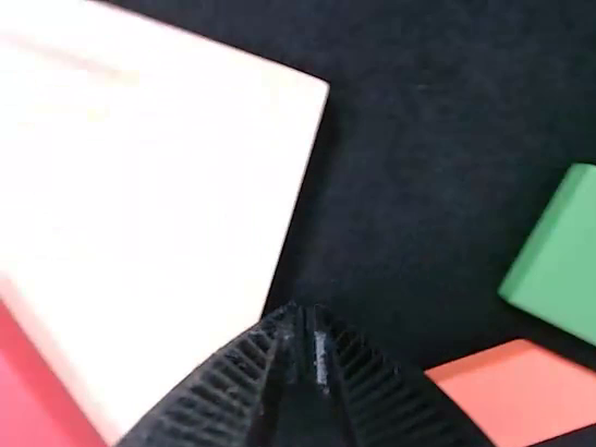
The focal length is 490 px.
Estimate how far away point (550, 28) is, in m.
0.11
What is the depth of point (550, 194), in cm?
11.8
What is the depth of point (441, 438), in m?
0.09
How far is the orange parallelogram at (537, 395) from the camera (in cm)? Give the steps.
Real size ≈ 2.6 cm
Endpoints: (519, 339), (552, 438)
Apparent size = √((552 - 519)² + (438 - 339)²) = 104 px
Distance from the camera = focal length · real size / apparent size = 490 · 2.6 / 104 = 12.2 cm
